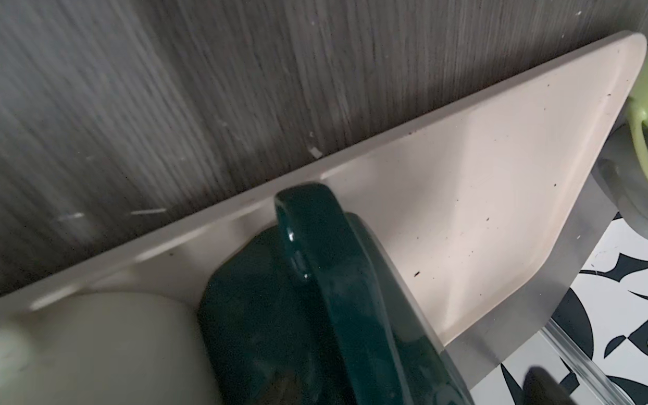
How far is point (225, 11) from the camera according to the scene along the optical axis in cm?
10.1

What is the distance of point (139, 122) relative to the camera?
4.39 inches

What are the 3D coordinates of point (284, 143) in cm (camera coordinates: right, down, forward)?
(-1.3, -2.0, 13.4)

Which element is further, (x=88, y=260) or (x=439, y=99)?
(x=439, y=99)

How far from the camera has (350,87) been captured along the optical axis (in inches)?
5.11

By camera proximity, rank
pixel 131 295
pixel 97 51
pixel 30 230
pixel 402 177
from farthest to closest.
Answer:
pixel 402 177, pixel 131 295, pixel 30 230, pixel 97 51

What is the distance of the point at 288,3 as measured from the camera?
0.345ft

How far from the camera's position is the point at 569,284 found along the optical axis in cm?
58.1

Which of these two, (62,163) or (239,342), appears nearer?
(62,163)

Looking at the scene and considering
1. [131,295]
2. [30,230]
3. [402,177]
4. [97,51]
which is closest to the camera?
[97,51]

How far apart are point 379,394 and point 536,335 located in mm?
877

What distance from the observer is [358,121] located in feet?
0.46

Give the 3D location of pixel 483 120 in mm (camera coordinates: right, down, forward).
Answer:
(85, -41, 171)

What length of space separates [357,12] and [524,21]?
8.9 cm

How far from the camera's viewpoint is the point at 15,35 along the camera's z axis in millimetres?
92

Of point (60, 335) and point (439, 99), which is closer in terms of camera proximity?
point (60, 335)

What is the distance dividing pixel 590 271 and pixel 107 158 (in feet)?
2.51

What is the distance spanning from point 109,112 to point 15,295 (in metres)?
0.05

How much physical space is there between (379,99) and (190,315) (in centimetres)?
11.1

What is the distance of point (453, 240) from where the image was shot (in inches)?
9.42

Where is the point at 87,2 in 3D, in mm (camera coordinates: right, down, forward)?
(-51, -42, 91)

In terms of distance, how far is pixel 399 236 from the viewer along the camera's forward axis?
0.20 m

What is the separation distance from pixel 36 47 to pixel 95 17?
1.3cm
